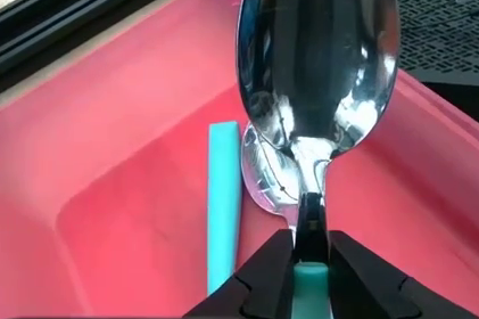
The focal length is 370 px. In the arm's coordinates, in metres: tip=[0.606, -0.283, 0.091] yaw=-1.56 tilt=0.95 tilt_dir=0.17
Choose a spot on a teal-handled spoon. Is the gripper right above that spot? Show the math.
Teal-handled spoon: at (314, 55)
Where the gripper would land: (311, 246)
Gap right in the image ≈ 0.007 m
Gap up in the image ≈ 0.042 m
Image right, in the arm's axes = (cos(yaw), sin(yaw)) = (cos(-1.56), sin(-1.56)) = (0.011, -1.000)
Image up, in the arm's axes = (-sin(yaw), cos(yaw)) = (1.000, 0.011)
Move = gap right × image right + gap up × image up = 0.007 × (0.011, -1.000) + 0.042 × (1.000, 0.011) = (0.042, -0.007) m
New position = tip + move = (0.606, -0.283) + (0.042, -0.007) = (0.648, -0.290) m
Distance to move = √(0.042² + (-0.007)²) = 0.043 m
Lined up (within 0.02 m)? 0.043 ≥ 0.02, so no
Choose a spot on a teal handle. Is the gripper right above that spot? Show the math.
Teal handle: at (310, 318)
Where the gripper would land: (311, 246)
Gap right in the image ≈ -0.001 m
Gap up in the image ≈ -0.021 m
Image right, in the arm's axes = (cos(yaw), sin(yaw)) = (cos(-1.56), sin(-1.56)) = (0.011, -1.000)
Image up, in the arm's axes = (-sin(yaw), cos(yaw)) = (1.000, 0.011)
Move = gap right × image right + gap up × image up = -0.001 × (0.011, -1.000) + (-0.021) × (1.000, 0.011) = (-0.021, 0.001) m
New position = tip + move = (0.606, -0.283) + (-0.021, 0.001) = (0.585, -0.282) m
Distance to move = √((-0.021)² + 0.001²) = 0.021 m
Lined up (within 0.02 m)? 0.021 ≥ 0.02, so no
